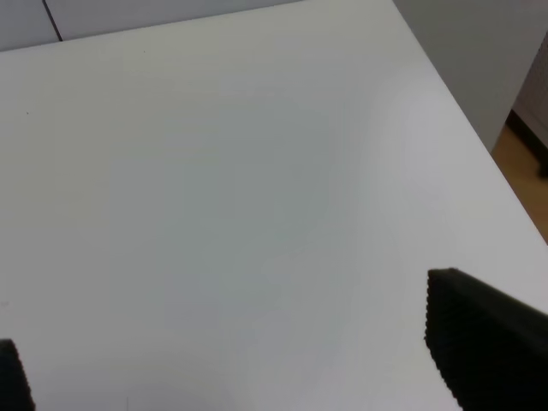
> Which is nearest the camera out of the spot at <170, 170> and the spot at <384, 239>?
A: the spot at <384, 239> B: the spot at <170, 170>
A: the spot at <384, 239>
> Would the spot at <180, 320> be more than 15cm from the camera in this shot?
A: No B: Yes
B: Yes
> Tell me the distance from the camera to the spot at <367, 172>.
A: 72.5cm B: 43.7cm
B: 43.7cm
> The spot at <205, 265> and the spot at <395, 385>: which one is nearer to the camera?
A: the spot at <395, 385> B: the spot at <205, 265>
A: the spot at <395, 385>
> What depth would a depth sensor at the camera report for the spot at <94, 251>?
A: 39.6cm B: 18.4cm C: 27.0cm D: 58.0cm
A: 39.6cm
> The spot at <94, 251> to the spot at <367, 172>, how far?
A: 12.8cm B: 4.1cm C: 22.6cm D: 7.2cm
C: 22.6cm
